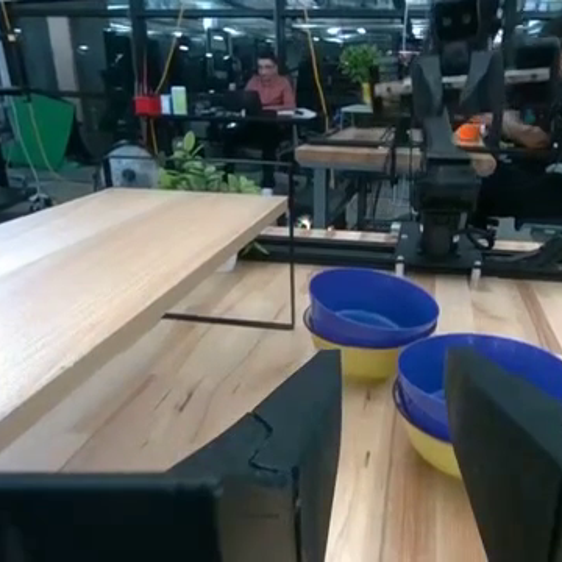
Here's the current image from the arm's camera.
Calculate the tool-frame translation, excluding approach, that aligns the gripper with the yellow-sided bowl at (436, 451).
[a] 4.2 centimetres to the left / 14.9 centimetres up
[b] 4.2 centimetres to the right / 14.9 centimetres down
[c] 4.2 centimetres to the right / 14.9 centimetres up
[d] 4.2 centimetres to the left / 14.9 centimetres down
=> [b]
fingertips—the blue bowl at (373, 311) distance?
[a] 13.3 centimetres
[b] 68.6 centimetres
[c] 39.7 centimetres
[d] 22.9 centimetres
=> [c]
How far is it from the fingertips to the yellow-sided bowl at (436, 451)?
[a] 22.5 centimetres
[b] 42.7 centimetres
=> [a]
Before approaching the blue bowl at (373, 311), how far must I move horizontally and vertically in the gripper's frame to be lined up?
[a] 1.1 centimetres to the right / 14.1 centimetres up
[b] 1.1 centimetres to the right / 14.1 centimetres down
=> [b]
